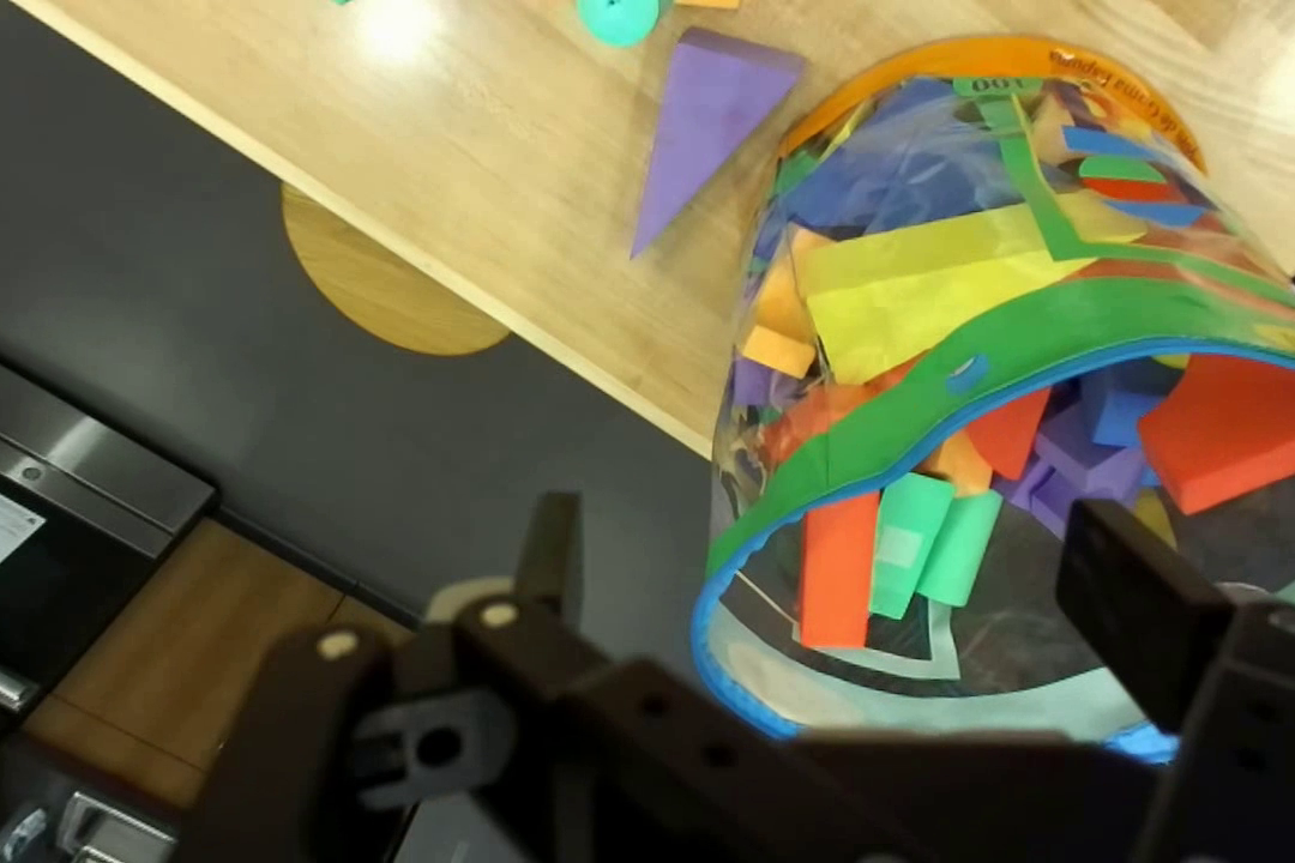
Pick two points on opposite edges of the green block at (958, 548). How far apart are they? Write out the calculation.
Physical span ≈ 7.0 cm
Edges: (938, 602), (978, 496)
Span in the image = sqrt((978 - 938)^2 + (602 - 496)^2) = 113 px
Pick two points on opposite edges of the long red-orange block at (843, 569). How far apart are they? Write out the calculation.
Physical span ≈ 3.8 cm
Edges: (802, 566), (870, 572)
Span in the image = sqrt((870 - 802)^2 + (572 - 566)^2) = 68 px
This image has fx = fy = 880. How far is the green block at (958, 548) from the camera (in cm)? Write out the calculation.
Distance from the camera = focal length * physical span / span in the image = 880 * 7.0 / 113 = 54.5 cm
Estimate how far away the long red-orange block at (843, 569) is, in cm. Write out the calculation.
Distance from the camera = focal length * physical span / span in the image = 880 * 3.8 / 68 = 49.2 cm
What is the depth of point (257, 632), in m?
2.60
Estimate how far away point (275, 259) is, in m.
2.06
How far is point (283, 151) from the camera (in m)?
0.66
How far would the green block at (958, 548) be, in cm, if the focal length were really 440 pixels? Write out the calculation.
Distance from the camera = focal length * physical span / span in the image = 440 * 7.0 / 113 = 27.3 cm
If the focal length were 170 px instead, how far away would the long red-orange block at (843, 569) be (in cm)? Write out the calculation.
Distance from the camera = focal length * physical span / span in the image = 170 * 3.8 / 68 = 9.5 cm
